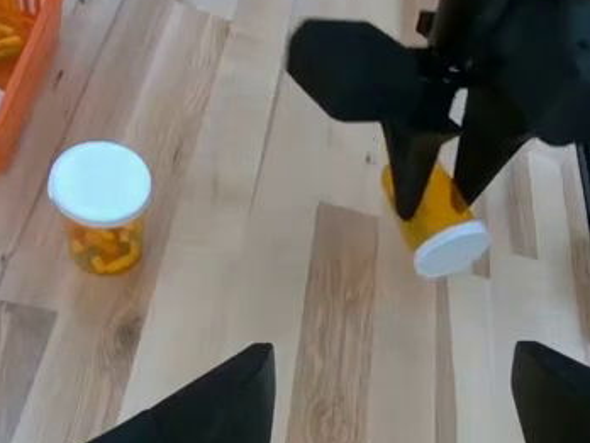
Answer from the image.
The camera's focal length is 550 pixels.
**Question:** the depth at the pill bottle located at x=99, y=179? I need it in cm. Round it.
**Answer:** 26 cm

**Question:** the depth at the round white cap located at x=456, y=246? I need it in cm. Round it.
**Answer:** 31 cm

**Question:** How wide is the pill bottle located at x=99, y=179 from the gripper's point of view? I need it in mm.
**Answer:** 37 mm

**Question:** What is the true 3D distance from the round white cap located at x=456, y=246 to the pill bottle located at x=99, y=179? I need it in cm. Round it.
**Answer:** 19 cm

